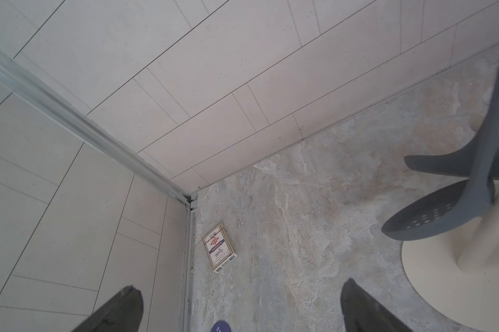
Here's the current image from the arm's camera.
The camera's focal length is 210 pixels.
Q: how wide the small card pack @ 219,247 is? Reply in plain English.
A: A gripper closing on the small card pack @ 219,247 needs an opening of about 5.8 cm.
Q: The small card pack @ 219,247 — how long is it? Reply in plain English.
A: From one end to the other, the small card pack @ 219,247 is roughly 8.3 cm.
